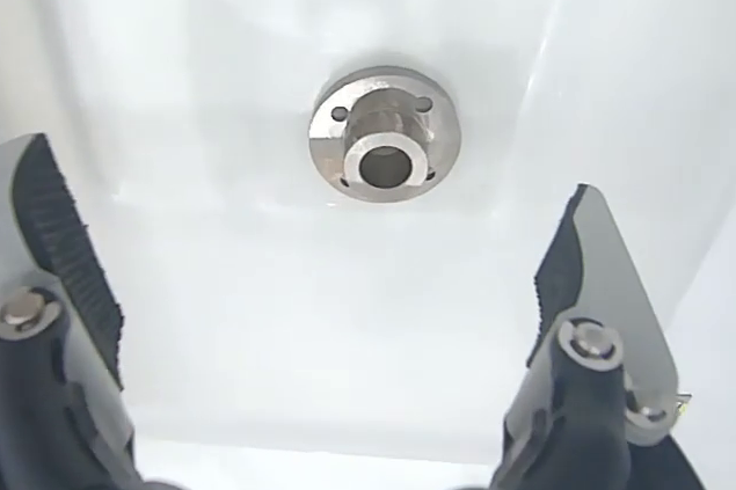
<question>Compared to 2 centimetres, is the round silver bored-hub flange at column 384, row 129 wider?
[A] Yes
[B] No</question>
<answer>A</answer>
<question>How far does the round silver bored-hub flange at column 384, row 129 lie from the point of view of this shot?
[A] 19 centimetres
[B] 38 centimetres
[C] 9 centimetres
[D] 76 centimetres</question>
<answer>A</answer>
